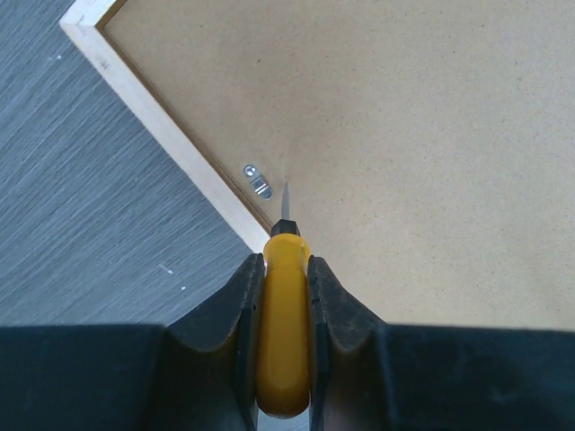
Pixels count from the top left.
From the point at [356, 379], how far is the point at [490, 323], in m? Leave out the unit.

0.229

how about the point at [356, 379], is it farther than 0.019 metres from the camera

yes

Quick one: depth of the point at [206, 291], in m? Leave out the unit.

0.264

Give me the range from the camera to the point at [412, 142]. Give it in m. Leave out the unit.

0.212

